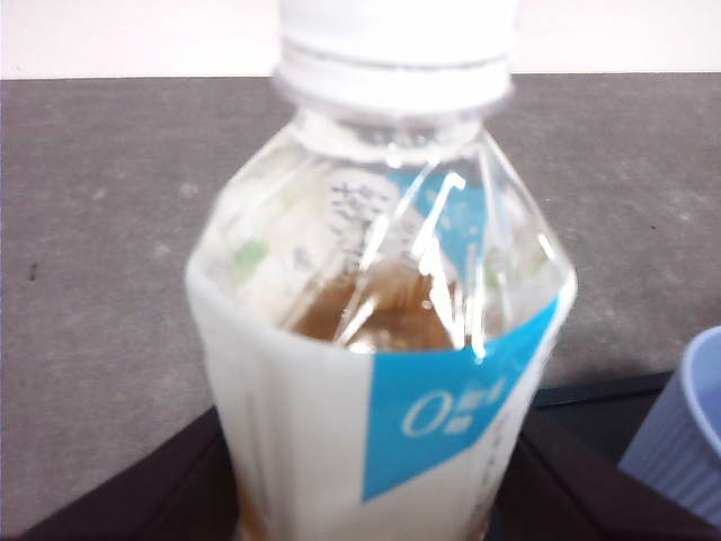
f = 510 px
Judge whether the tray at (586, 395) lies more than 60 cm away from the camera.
No.
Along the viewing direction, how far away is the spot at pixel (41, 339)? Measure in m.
Roughly 0.302 m.
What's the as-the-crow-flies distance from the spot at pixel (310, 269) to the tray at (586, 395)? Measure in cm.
Roughly 19.4 cm.
